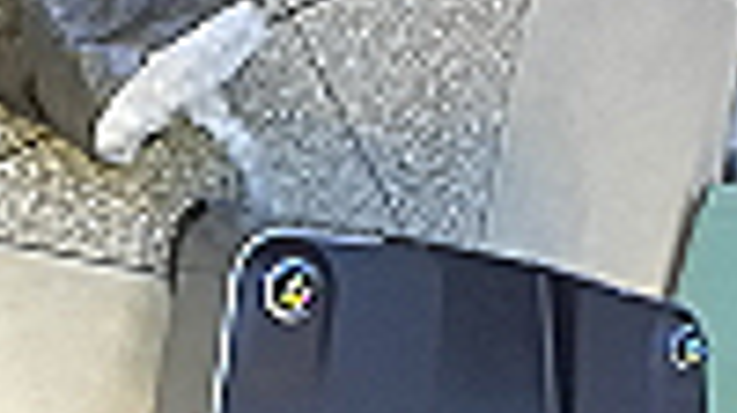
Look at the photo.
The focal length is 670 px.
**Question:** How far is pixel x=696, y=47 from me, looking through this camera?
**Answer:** 126.0 centimetres or so.

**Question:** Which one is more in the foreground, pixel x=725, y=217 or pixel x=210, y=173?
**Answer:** Should be pixel x=210, y=173.

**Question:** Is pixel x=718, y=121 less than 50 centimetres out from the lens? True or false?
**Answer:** False.

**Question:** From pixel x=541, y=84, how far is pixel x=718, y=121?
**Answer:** It's about 42.1 centimetres.

